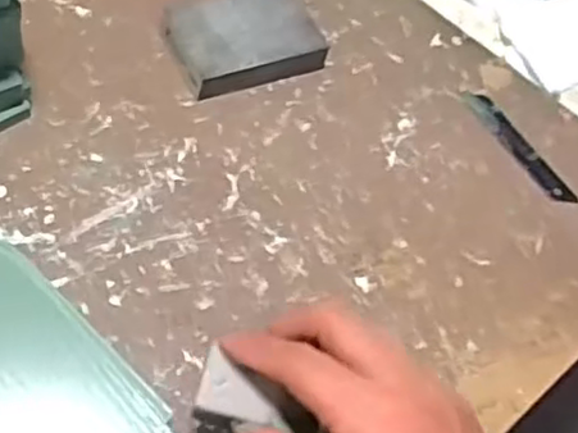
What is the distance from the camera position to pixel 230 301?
49.4 centimetres

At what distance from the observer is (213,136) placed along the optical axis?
1.831 ft

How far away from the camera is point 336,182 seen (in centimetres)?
56.4

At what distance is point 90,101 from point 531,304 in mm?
306

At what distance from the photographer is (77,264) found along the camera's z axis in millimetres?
480

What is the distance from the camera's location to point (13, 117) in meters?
0.512

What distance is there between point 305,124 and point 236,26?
0.085 metres

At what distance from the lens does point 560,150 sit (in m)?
0.626

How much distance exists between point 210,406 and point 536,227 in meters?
0.299

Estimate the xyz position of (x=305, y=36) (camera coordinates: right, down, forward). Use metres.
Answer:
(0.008, -0.127, 0.589)

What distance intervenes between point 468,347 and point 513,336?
1.24 inches

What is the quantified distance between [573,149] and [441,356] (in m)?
0.199

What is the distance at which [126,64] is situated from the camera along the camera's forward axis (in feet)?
1.865

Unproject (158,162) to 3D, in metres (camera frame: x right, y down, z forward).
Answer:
(-0.087, -0.036, 0.534)

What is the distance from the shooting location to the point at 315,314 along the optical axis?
35.5 centimetres

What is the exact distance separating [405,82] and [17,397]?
38.1 centimetres

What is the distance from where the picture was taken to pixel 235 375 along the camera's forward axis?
0.364 meters

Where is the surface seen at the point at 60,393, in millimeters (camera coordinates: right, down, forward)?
(-110, 87, 381)
